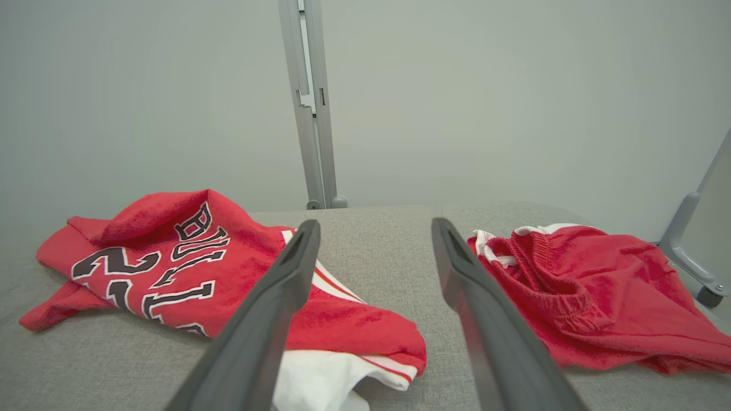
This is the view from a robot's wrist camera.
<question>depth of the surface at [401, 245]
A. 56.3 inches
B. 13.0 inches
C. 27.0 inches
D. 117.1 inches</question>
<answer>B.</answer>
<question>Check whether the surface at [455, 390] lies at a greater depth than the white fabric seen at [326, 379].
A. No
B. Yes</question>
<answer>B.</answer>
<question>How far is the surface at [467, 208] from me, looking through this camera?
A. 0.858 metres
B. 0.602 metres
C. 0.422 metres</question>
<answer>C.</answer>
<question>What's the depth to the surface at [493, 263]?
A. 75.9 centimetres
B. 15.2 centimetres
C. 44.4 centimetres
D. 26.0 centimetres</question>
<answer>D.</answer>
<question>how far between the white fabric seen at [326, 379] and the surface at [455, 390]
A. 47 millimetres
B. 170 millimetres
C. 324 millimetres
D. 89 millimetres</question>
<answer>D.</answer>
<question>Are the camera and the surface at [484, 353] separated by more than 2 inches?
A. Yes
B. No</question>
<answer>A.</answer>
